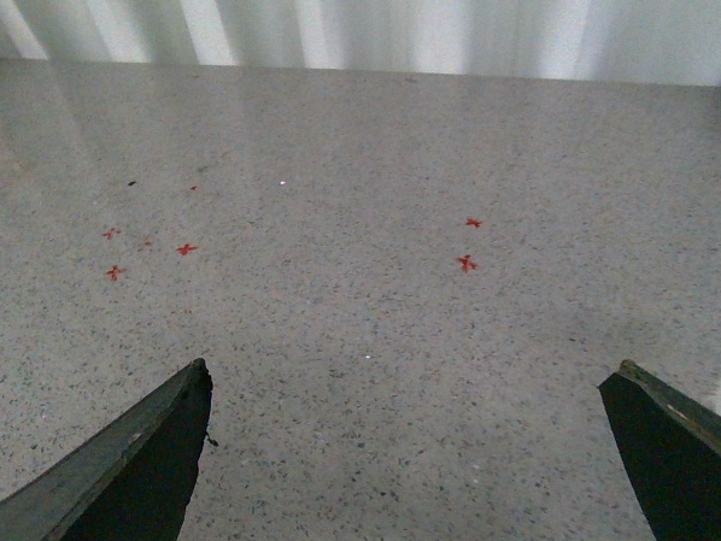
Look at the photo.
### Which is closer to where the photo was taken from, pixel (141, 186) or pixel (3, 370)? Format: JSON
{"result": "pixel (3, 370)"}

### Which is closer to where the photo was taken from, pixel (394, 72) or pixel (287, 325)? Format: JSON
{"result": "pixel (287, 325)"}

### Which is closer to where the photo was taken from, pixel (339, 297) or pixel (695, 137)? Format: JSON
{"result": "pixel (339, 297)"}

### So how far away from us is pixel (335, 229) in this picture? In inches, please. Format: JSON
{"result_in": 14.7}

### How distant is pixel (141, 186) from pixel (339, 297)? In inches, please. Format: JSON
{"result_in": 9.5}

